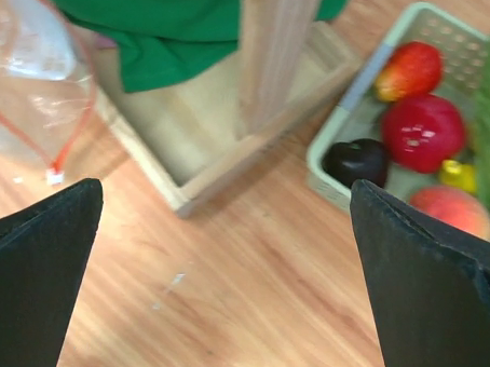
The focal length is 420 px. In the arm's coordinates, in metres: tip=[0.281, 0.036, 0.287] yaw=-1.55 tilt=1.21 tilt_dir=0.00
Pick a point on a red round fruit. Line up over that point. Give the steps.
Red round fruit: at (424, 133)
Where the gripper would land: (222, 250)
Gap right in the picture: about 0.183 m
Gap up in the picture: about 0.098 m
Picture right, in the arm's axes = (cos(yaw), sin(yaw)) = (cos(-1.55), sin(-1.55)) = (0.021, -1.000)
Picture up, in the arm's axes = (-sin(yaw), cos(yaw)) = (1.000, 0.021)
Move = gap right * picture right + gap up * picture up = 0.183 * (0.021, -1.000) + 0.098 * (1.000, 0.021) = (0.102, -0.181) m
Goal = tip + move = (0.281, 0.036) + (0.102, -0.181) = (0.383, -0.145) m
Length of the move = sqrt(0.102^2 + (-0.181)^2) = 0.208 m
Lined up before the move (within 0.02 m)? 0.208 >= 0.02, so no
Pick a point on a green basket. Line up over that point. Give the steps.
Green basket: at (424, 23)
Where the gripper would land: (222, 250)
Gap right in the picture: about 0.201 m
Gap up in the picture: about 0.216 m
Picture right, in the arm's axes = (cos(yaw), sin(yaw)) = (cos(-1.55), sin(-1.55)) = (0.021, -1.000)
Picture up, in the arm's axes = (-sin(yaw), cos(yaw)) = (1.000, 0.021)
Move = gap right * picture right + gap up * picture up = 0.201 * (0.021, -1.000) + 0.216 * (1.000, 0.021) = (0.220, -0.196) m
Goal = tip + move = (0.281, 0.036) + (0.220, -0.196) = (0.501, -0.160) m
Length of the move = sqrt(0.220^2 + (-0.196)^2) = 0.295 m
Lined up before the move (within 0.02 m)? 0.295 >= 0.02, so no
